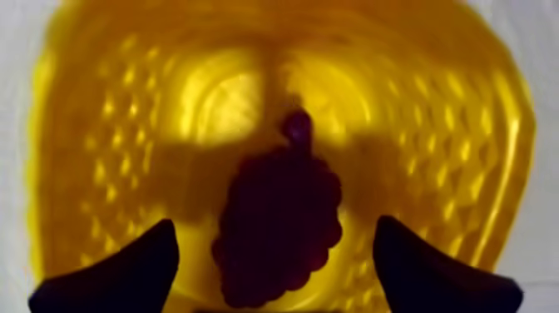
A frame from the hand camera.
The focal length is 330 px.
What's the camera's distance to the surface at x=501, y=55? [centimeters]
20.2

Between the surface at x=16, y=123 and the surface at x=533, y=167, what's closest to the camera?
surface at x=16, y=123

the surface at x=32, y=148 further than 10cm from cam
Yes.

